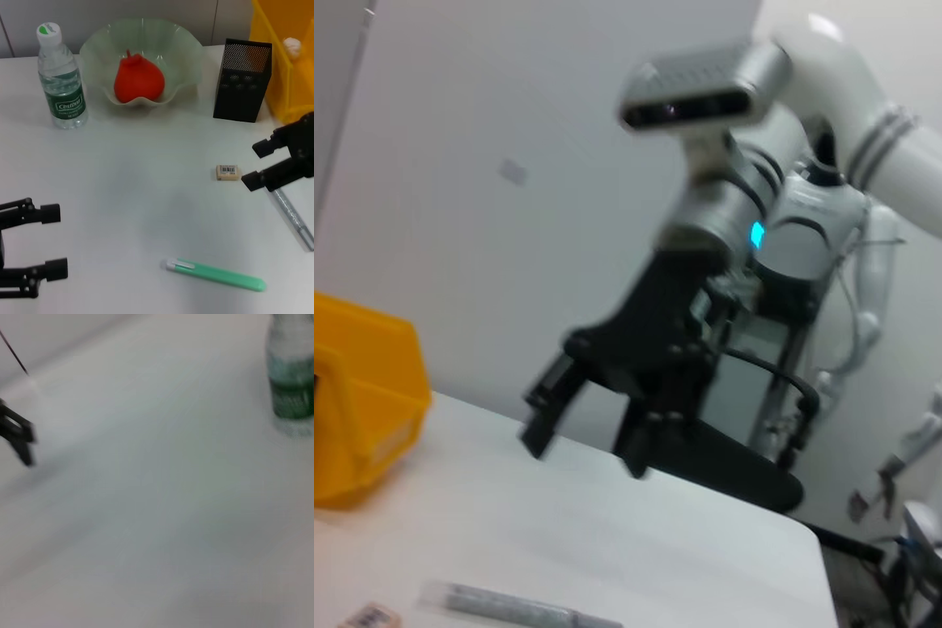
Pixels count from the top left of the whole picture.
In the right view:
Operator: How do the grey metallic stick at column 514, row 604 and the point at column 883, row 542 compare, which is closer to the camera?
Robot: the grey metallic stick at column 514, row 604
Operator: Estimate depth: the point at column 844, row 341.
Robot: 96.5 inches
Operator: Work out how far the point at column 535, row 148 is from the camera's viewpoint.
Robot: 34.6 inches
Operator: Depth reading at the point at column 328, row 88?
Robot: 34.1 inches
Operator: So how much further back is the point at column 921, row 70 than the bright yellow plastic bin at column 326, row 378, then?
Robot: 75.5 inches
